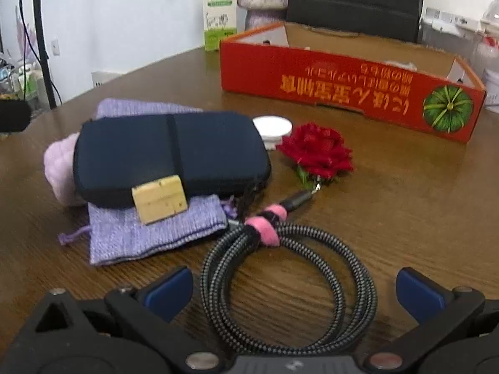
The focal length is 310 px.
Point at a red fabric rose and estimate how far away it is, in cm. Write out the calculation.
Position in the image: (317, 151)
Endpoints: (297, 171), (340, 134)
Size in pixels = sqrt((340 - 297)**2 + (171 - 134)**2) = 57 px
Physical size ~ 4.6 cm
Depth = focal length * physical size / size in pixels = 310 * 4.6 / 57 = 25.0 cm
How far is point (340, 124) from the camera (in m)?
0.331
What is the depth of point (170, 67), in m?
0.498
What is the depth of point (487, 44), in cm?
44.5
